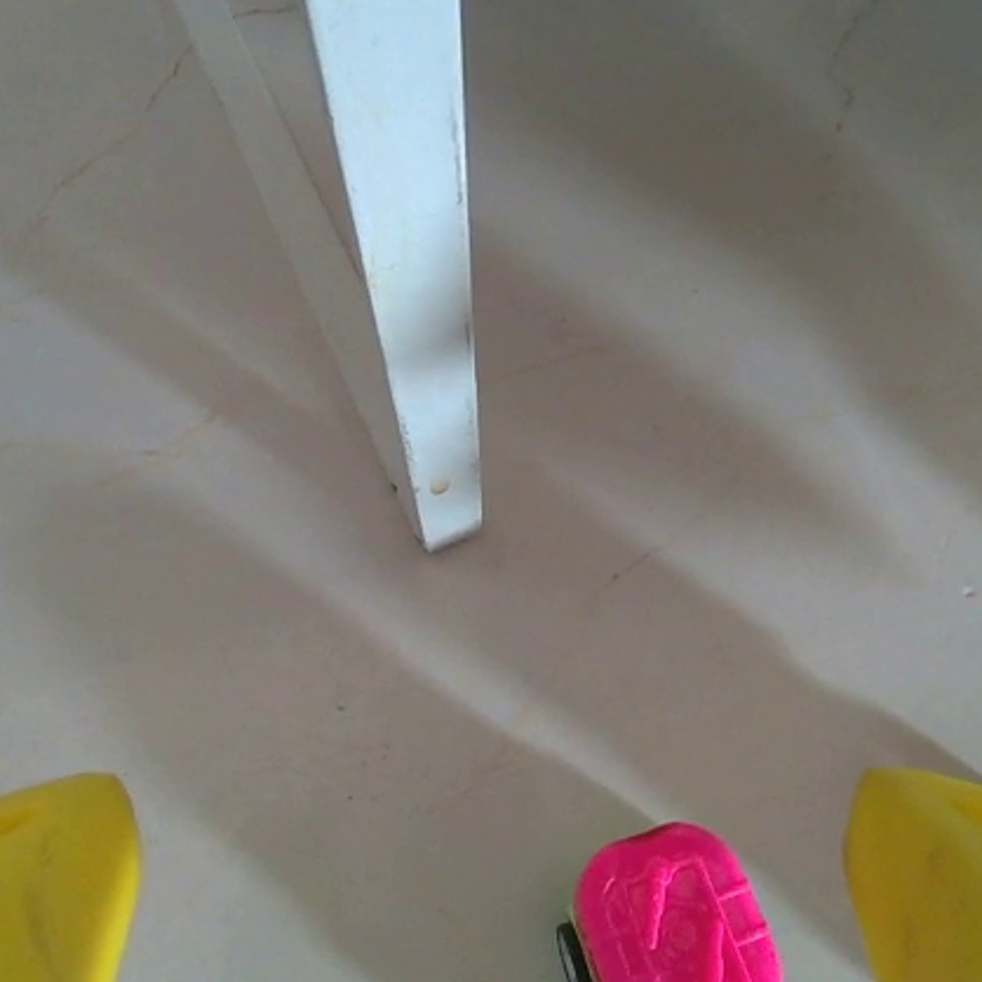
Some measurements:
Say the magenta car is blown leftward. Does it drift toward the middle or the edge of the image?
[1] the middle
[2] the edge
[1] the middle
Say the magenta car is blown rightward. Does it drift toward the middle or the edge of the image?
[1] the edge
[2] the middle
[1] the edge
